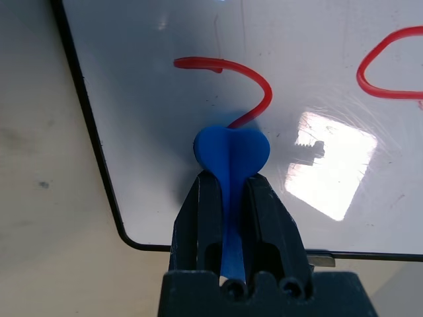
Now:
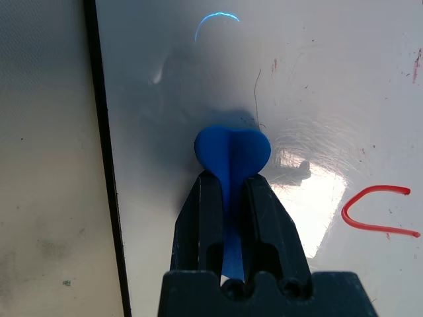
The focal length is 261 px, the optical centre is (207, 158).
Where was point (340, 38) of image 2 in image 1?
out of view
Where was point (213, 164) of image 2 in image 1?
moved
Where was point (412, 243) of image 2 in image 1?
out of view
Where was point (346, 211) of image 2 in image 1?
[367, 73]
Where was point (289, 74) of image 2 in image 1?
out of view
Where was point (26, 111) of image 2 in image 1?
out of view
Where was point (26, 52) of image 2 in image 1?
out of view
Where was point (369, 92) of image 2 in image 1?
out of view
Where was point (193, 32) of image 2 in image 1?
out of view
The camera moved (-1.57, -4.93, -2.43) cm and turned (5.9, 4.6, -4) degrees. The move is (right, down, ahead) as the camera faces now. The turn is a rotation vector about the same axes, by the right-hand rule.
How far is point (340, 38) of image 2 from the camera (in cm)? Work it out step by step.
In image 1: out of view, so can't triangulate
Depth by eye ≈ 10.9 cm
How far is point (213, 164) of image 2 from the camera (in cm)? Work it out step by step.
In image 1: it moved, so can't triangulate
Depth by eye ≈ 11.1 cm
